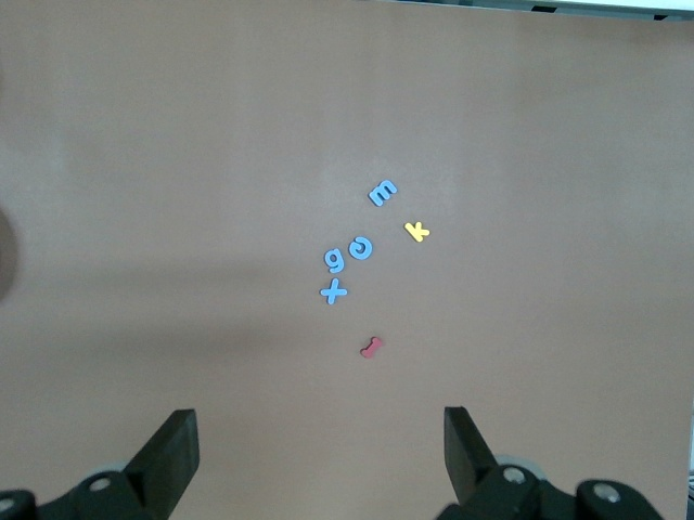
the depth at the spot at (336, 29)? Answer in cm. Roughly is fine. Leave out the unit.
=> 57
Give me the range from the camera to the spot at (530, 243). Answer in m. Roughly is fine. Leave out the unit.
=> 0.64
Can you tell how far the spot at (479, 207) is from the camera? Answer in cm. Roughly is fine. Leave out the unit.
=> 62
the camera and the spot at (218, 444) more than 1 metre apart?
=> nope
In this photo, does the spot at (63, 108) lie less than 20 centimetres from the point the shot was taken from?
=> nope
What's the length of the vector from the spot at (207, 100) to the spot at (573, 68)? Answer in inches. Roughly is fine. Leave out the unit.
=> 21
